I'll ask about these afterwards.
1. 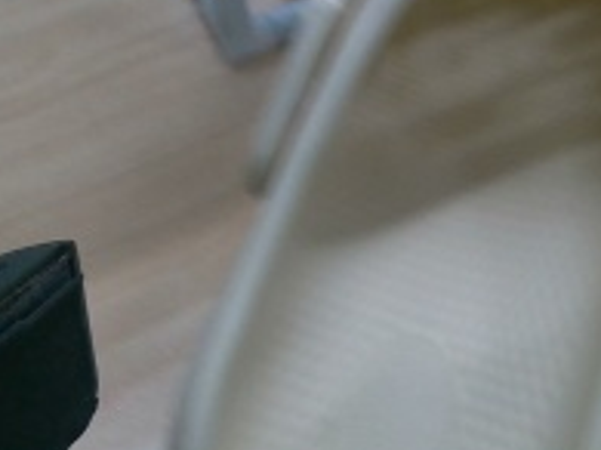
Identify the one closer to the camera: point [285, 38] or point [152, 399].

Point [152, 399], it seems.

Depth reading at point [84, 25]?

Point [84, 25] sits about 250 mm away.

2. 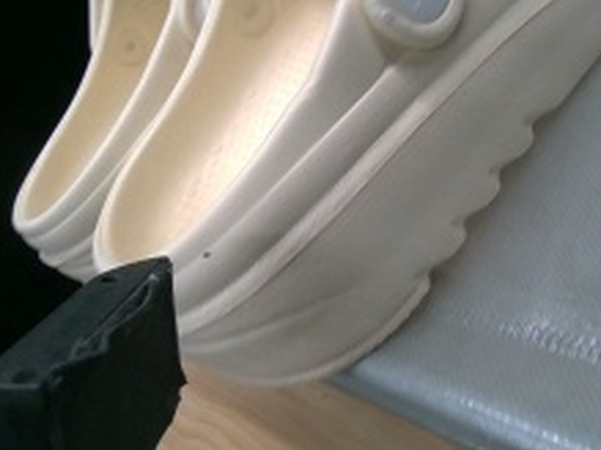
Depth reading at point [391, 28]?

Around 123 mm.

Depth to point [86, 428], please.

The depth is 71 mm.

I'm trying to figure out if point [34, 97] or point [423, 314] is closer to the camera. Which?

point [423, 314]

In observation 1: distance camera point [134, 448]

Its depth is about 172 mm.

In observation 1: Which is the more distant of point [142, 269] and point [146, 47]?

Looks like point [146, 47].

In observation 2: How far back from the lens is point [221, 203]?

Approximately 131 mm.

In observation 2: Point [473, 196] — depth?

It's roughly 145 mm from the lens.

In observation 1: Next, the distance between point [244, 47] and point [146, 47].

Around 35 mm, point to point.

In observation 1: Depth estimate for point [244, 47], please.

About 234 mm from the camera.

